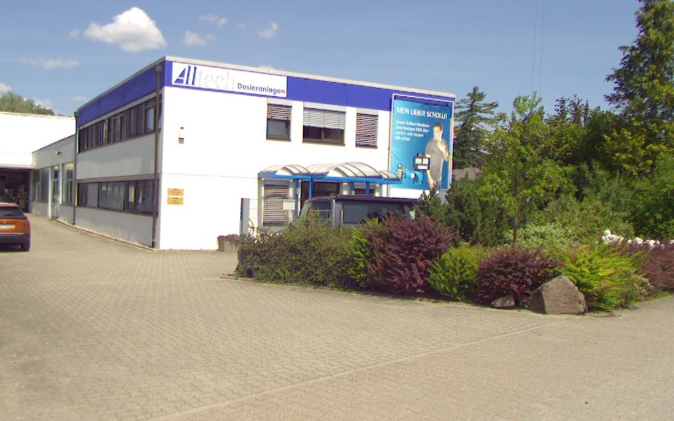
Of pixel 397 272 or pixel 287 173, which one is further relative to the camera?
pixel 287 173

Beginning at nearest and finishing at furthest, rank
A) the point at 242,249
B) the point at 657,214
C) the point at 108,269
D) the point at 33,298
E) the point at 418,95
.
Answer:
1. the point at 33,298
2. the point at 242,249
3. the point at 108,269
4. the point at 657,214
5. the point at 418,95

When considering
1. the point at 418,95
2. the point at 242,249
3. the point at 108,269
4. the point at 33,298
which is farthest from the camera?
the point at 418,95

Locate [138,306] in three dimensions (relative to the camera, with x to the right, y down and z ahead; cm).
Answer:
(-289, 136, 890)

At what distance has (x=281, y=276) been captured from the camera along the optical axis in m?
12.7

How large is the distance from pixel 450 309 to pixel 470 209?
21.2 ft

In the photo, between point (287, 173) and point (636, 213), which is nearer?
point (636, 213)

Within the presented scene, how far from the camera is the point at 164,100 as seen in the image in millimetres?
20903

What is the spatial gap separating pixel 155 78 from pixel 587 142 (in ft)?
51.2

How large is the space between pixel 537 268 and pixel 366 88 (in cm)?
1646

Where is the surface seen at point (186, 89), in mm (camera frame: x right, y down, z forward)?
(-5176, -4027, 21319)

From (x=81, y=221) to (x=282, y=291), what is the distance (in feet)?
78.9

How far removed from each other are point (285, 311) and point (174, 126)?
13705mm

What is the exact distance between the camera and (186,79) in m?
21.3

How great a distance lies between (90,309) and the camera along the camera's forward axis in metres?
8.52

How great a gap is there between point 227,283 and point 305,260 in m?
1.61

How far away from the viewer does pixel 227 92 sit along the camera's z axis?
22.2 m

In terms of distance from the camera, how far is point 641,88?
23387 mm

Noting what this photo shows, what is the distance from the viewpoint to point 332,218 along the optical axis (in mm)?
14920

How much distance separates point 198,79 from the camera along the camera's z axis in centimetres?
2156

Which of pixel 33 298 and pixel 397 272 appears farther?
pixel 397 272

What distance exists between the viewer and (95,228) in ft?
95.8

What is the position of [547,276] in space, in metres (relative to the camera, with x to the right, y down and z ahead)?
(3.30, 1.02, 10.94)
